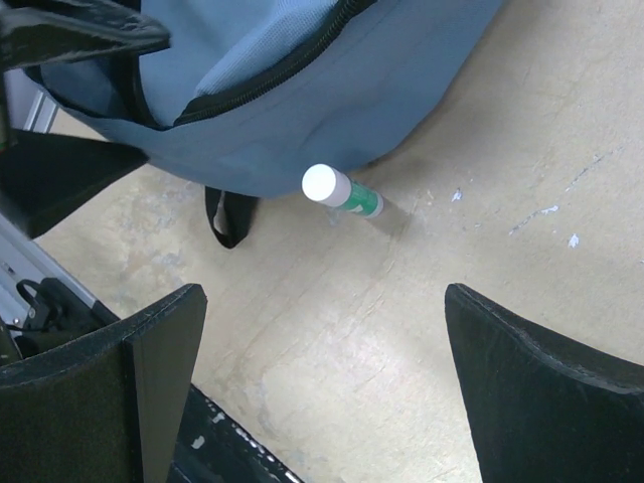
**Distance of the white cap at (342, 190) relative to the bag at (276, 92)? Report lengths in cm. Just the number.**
6.0

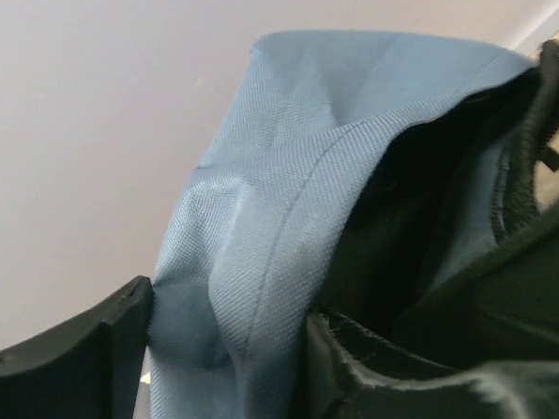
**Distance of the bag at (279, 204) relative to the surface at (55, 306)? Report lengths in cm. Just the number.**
52.3

